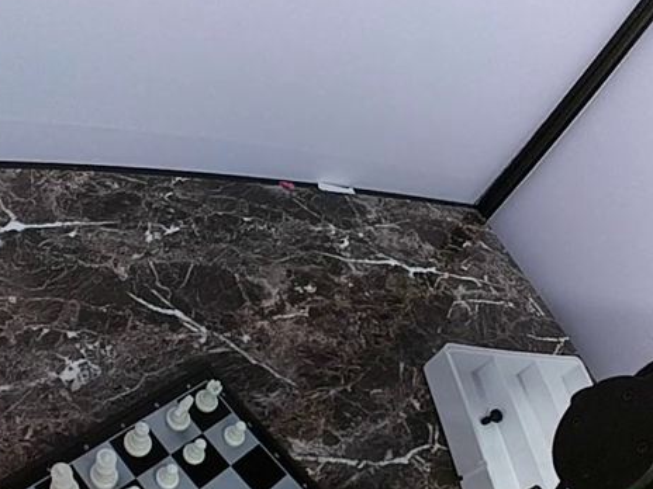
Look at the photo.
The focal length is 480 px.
Query: Check: the surface at (466,374) nearer than 200 mm to camera?
Result: no
Query: Check: the surface at (47,336) nearer than 800 mm to camera?
Result: yes
Query: Check: the surface at (54,387) nearer than 570 mm to camera?
Result: yes
Query: Check: the surface at (588,302) nearer than 1100 mm to camera?
Result: yes
Query: Check: the surface at (251,146) nearer than 270 mm to camera?
Result: no
Query: Check: the surface at (239,108) nearer than 400 mm to camera?
Result: no
Query: Based on this photo, what's the distance between the surface at (47,336) and the surface at (466,374) (mm)?
Result: Looks like 430 mm.
